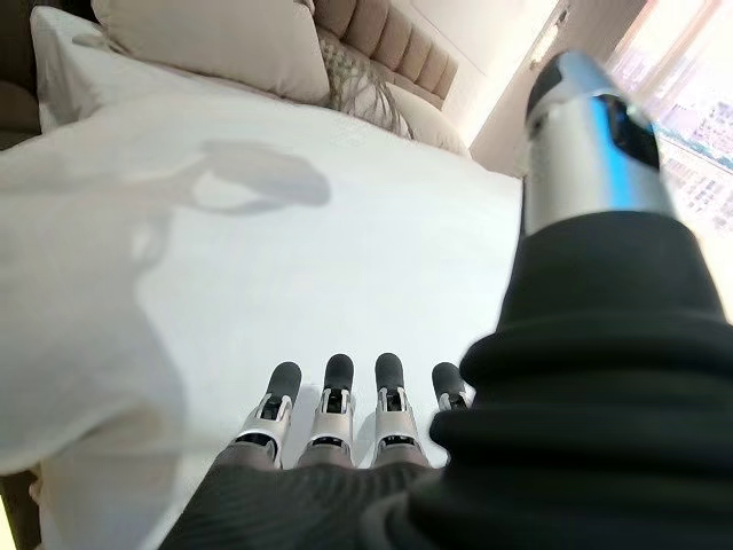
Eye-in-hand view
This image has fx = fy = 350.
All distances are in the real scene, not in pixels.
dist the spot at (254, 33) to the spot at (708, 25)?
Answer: About 228.5cm.
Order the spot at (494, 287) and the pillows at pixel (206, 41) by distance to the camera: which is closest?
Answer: The spot at (494, 287).
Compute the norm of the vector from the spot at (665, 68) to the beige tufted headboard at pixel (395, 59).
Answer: About 153.3cm.
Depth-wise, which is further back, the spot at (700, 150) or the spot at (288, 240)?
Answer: The spot at (700, 150).
